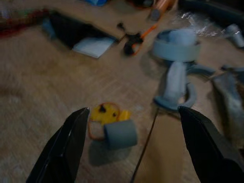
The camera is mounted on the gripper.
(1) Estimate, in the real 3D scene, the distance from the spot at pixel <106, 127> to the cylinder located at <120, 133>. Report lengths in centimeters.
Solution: 1.6 cm
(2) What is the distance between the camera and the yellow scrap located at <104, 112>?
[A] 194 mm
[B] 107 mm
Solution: A
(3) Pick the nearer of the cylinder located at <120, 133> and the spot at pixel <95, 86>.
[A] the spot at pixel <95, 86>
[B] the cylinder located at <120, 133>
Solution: B
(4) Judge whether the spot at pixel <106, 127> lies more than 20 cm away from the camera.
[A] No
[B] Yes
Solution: A
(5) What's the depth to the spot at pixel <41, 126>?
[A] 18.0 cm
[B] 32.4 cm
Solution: A
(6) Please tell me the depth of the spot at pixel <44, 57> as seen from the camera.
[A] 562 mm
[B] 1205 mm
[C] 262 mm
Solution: C
